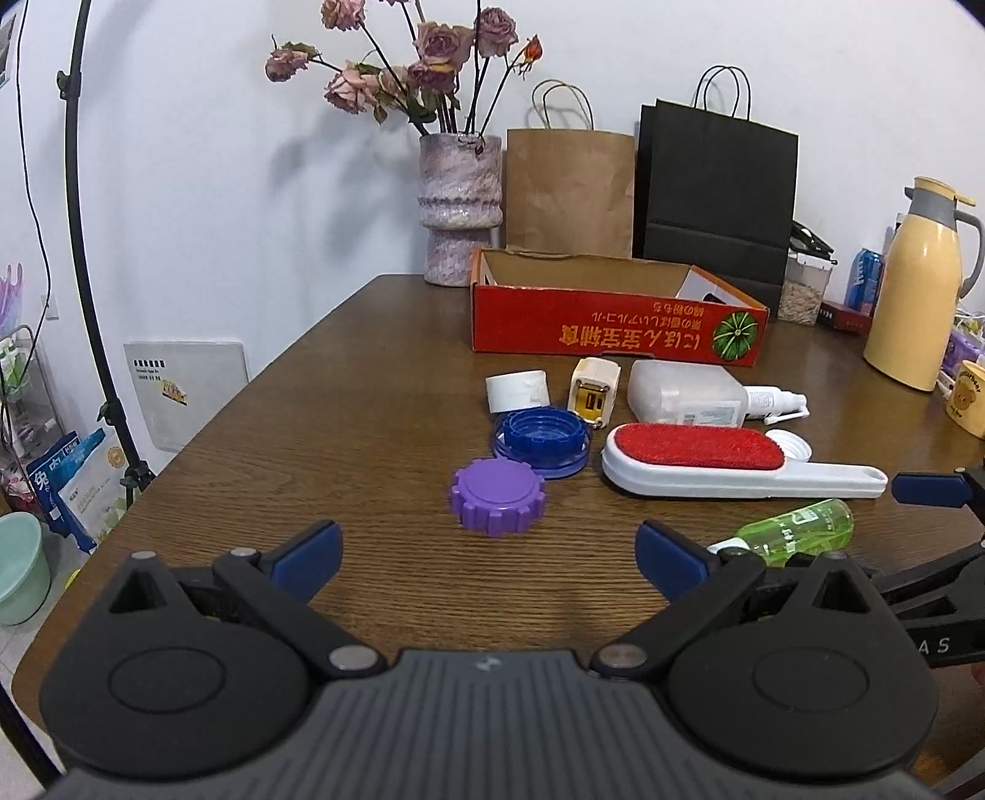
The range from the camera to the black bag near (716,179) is 57.0 centimetres.
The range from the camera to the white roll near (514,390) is 31.9 centimetres.
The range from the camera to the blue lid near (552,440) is 27.5 centimetres.
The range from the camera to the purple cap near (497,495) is 24.3 centimetres.
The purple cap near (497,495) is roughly 5.2 centimetres across.
